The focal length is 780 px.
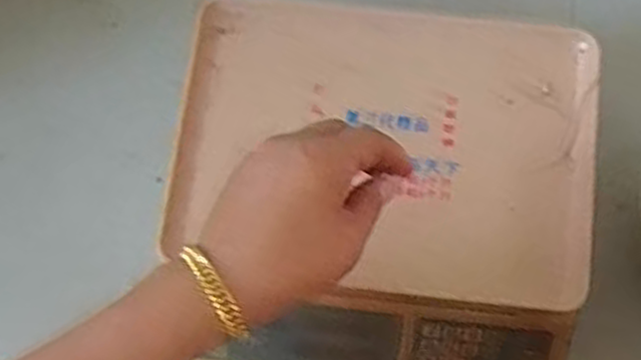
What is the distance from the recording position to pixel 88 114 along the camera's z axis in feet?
2.641

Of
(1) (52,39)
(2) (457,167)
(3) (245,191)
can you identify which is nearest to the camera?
(3) (245,191)

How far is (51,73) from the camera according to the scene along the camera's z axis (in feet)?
2.625

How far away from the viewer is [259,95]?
25.54 inches

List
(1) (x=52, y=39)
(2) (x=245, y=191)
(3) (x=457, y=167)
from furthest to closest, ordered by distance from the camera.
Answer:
(1) (x=52, y=39)
(3) (x=457, y=167)
(2) (x=245, y=191)

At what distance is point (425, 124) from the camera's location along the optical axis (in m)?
0.633

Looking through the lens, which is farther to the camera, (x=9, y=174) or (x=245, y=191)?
(x=9, y=174)

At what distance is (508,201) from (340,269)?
28.6cm

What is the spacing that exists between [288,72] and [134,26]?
22.4 centimetres

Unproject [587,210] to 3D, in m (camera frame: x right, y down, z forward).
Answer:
(0.206, 0.023, 0.593)

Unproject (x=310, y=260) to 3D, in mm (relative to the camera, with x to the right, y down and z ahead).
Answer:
(-5, 37, 365)

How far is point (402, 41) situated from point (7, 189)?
1.457 ft

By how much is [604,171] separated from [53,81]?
1.848 ft

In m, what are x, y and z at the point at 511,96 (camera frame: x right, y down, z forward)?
(0.156, -0.068, 0.634)

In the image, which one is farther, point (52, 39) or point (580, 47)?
point (52, 39)

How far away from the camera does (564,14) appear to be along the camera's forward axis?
2.554 ft

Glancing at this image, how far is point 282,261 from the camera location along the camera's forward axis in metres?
0.357

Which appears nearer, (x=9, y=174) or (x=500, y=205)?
(x=500, y=205)

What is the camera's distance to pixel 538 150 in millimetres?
617

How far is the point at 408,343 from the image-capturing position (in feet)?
2.093

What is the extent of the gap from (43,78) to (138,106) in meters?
0.096

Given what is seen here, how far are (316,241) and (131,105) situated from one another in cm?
48.8

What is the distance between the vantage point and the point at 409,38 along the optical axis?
0.661 meters
